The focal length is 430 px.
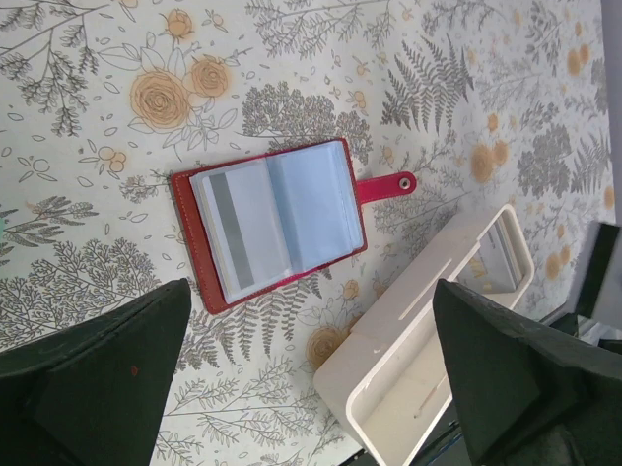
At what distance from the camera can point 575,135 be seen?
2.054 ft

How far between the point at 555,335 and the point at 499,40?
520 millimetres

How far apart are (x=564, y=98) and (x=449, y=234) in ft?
1.140

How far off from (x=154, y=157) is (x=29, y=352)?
0.224 m

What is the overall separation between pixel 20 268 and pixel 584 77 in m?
0.751

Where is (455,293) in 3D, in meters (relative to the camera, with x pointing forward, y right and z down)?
(0.128, 0.044, 0.018)

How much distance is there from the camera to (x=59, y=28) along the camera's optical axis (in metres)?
0.255

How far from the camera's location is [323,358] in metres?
0.372

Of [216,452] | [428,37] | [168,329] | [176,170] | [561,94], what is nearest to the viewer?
[168,329]

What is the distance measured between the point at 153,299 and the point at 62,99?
20.1 cm

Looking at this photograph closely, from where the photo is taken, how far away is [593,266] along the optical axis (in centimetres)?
29.6

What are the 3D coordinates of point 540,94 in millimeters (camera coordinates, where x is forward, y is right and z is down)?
(567, 312, -189)

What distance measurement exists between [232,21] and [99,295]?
0.710 ft

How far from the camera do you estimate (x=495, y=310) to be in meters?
0.108

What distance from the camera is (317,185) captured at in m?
0.352

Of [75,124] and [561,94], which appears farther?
[561,94]

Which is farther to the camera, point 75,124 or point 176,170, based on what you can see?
point 176,170

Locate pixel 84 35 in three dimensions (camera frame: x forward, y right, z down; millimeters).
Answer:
(263, -139, -121)

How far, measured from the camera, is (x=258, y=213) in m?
0.323

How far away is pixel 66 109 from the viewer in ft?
0.848

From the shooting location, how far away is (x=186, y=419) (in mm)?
305

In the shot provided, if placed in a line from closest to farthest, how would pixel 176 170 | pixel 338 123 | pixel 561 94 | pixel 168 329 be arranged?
1. pixel 168 329
2. pixel 176 170
3. pixel 338 123
4. pixel 561 94

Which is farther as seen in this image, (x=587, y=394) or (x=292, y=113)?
(x=292, y=113)
